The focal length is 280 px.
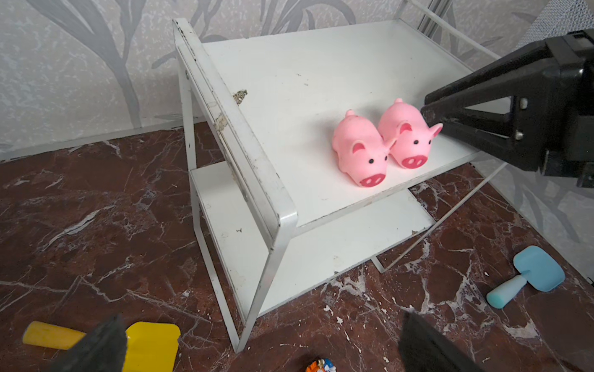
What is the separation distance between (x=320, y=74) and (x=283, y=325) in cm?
36.0

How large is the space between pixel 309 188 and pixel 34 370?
45.2cm

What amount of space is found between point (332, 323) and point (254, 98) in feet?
1.253

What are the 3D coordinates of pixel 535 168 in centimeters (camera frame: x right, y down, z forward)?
(16.1, -1.2, 21.4)

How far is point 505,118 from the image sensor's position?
0.805 feet

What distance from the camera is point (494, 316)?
554 millimetres

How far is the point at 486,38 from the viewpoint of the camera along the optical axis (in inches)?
29.20

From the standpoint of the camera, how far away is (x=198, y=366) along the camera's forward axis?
1.307ft

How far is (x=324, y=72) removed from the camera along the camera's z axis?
0.269m

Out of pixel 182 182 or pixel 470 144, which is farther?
pixel 182 182

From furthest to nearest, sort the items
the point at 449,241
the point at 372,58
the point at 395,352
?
the point at 449,241, the point at 395,352, the point at 372,58

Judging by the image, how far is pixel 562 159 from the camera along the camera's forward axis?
19.8 cm

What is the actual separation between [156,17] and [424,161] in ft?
1.723

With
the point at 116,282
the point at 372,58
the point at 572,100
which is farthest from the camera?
the point at 116,282

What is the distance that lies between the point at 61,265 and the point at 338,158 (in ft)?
1.591

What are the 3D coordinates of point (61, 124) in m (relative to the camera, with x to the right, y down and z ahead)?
(-0.499, -0.122, 0.537)

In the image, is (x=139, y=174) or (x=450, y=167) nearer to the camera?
(x=450, y=167)

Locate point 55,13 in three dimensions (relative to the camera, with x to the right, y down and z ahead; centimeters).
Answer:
(-39.6, -26.4, 40.4)

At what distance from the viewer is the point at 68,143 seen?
0.544 metres

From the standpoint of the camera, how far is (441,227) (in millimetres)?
641

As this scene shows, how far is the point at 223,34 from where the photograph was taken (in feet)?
1.884

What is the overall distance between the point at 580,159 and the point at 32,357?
0.596m

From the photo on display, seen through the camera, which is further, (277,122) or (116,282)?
(116,282)
